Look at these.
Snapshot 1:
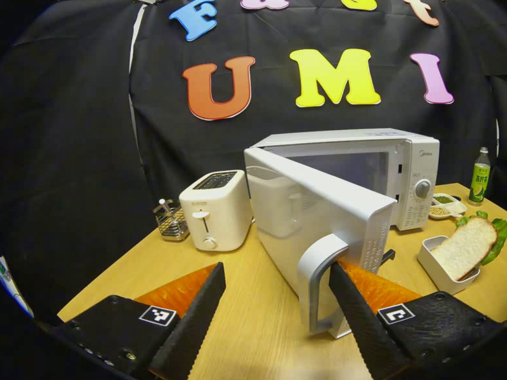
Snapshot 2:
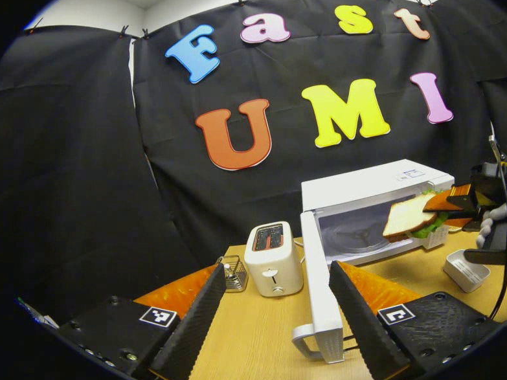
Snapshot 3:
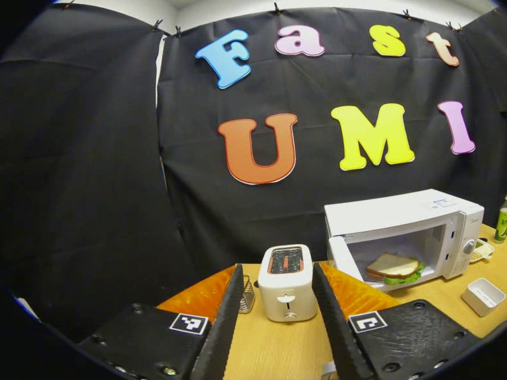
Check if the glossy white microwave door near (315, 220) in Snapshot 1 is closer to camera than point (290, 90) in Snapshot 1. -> yep
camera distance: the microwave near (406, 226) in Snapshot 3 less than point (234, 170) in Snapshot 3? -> yep
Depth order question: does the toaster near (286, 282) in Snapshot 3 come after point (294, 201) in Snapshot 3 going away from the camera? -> nope
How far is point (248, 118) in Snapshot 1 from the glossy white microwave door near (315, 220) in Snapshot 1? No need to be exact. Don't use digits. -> six hundred seventy-five millimetres
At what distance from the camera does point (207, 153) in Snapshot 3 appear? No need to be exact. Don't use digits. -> seven hundred eighty-two millimetres
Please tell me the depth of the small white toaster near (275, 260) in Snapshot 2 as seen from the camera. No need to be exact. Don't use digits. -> four hundred forty millimetres
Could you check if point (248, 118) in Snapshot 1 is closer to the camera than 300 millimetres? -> nope
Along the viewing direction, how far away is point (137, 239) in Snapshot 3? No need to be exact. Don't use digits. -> six hundred forty-seven millimetres
